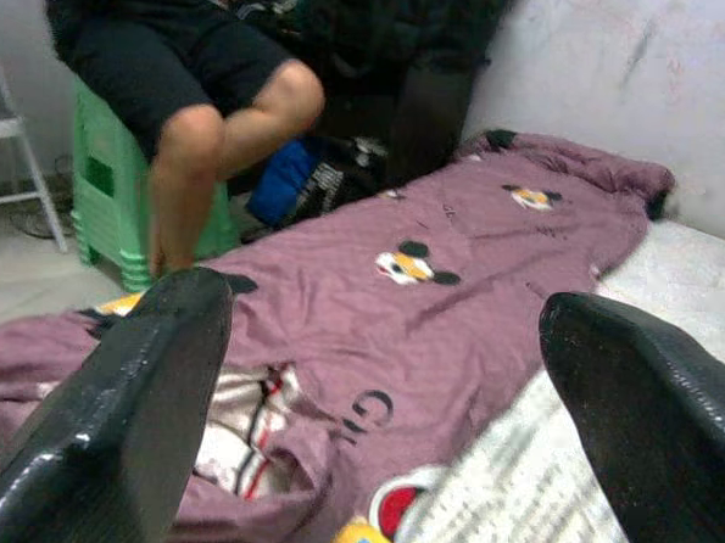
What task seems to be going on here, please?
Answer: Folding or spreading out a quilt.
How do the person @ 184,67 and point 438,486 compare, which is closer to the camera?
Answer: Point 438,486.
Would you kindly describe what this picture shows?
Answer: Two dark gripper fingers frame a mauve quilt with cartoon faces lying on a pale surface, while a person in dark shorts sits on a green stool behind it.
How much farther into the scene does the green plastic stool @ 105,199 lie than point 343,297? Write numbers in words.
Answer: Forty-two centimetres.
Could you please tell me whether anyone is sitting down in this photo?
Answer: Yes, someone in dark shorts is sitting in the background.
